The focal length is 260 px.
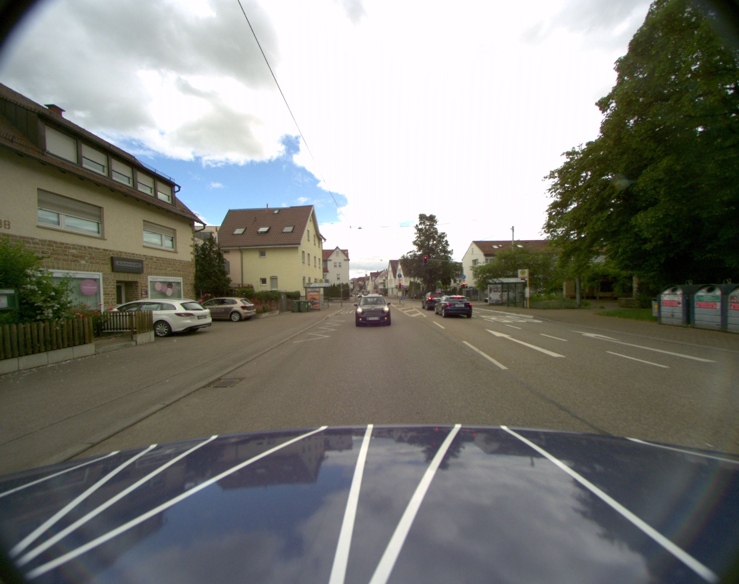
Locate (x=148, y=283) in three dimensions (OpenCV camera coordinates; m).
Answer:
(-12.46, -0.66, 14.54)

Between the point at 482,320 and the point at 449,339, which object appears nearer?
the point at 449,339

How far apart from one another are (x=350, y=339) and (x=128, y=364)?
20.6ft

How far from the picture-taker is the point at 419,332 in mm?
11806

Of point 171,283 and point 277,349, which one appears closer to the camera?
point 277,349

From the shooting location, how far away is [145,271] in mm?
14354

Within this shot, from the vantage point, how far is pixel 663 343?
863cm

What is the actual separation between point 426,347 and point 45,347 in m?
9.63

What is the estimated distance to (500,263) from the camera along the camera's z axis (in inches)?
1103

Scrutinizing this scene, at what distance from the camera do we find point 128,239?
1347 centimetres

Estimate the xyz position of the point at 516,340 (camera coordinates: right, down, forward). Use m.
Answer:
(5.41, 1.68, 9.67)

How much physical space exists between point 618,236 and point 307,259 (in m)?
26.8

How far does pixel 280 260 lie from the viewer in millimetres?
28162

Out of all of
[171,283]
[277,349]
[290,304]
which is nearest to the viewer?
[277,349]

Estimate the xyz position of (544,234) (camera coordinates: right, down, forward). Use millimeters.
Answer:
(12354, -4318, 18528)

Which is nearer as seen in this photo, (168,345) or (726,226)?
(168,345)

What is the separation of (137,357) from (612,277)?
136 feet

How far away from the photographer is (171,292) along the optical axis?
53.2 feet

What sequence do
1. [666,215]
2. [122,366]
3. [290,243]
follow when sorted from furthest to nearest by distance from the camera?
1. [290,243]
2. [666,215]
3. [122,366]

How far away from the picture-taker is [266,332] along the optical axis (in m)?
12.1

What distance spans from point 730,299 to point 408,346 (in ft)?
35.6

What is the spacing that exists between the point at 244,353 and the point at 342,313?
1633cm

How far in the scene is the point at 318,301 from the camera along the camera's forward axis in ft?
80.9
